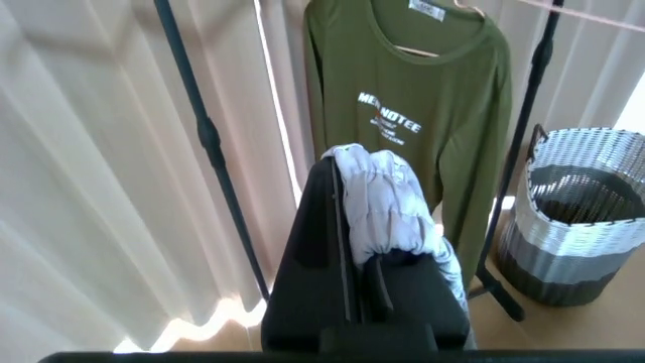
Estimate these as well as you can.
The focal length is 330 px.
Question: How distant is the spot at pixel (484, 39) from the spot at pixel (149, 165) in centimeters? Just the number.
Answer: 73.1

Question: What depth does the camera see the spot at pixel (484, 39) at in centimeters? Just the number.
Answer: 44.8

Question: What's the range from the camera to the spot at pixel (611, 30) in centimeters? Just the number.
Answer: 102.1

Question: If I'm looking through this camera, how far away is the spot at pixel (187, 251) in centimeters? Just the number.
Answer: 98.1

Question: Depth reading at the spot at pixel (149, 165) in centimeters? Just the number.
Answer: 78.4

Question: Distance from camera: which is greater, the spot at pixel (532, 124) or the spot at pixel (58, 289)?
Answer: spot at pixel (532, 124)

Question: What's the distance from my viewpoint to the spot at pixel (15, 199) in centimeters? Just the number.
Answer: 70.6

